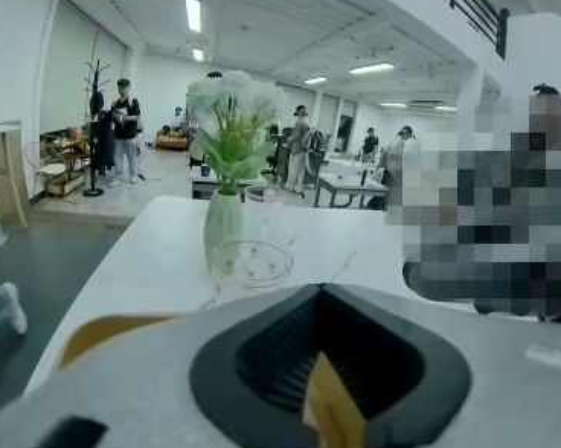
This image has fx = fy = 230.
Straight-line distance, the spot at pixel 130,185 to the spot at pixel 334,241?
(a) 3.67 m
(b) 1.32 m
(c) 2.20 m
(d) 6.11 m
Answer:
(a) 3.67 m
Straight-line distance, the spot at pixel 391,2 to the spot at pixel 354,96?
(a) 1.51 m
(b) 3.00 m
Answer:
(b) 3.00 m
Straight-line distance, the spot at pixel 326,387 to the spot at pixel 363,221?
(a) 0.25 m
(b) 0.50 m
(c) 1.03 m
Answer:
(b) 0.50 m
